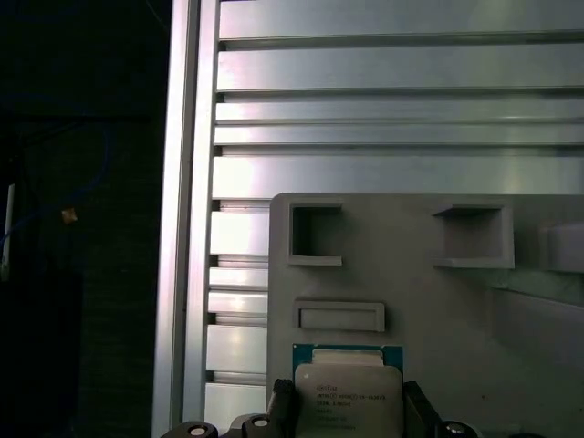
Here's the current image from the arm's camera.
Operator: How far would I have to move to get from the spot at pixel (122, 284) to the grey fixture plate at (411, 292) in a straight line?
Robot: Approximately 1066mm.
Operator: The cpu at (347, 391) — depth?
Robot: Approximately 125mm.
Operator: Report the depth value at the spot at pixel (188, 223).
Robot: Approximately 257mm.
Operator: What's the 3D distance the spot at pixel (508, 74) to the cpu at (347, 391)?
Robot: Approximately 237mm.
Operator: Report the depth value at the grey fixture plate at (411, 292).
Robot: Approximately 232mm.
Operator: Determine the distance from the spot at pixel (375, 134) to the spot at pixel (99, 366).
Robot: Approximately 1165mm.
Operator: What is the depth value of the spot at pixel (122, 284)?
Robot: Approximately 1101mm.
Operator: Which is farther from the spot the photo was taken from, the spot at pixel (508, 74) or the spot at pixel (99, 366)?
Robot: The spot at pixel (99, 366).
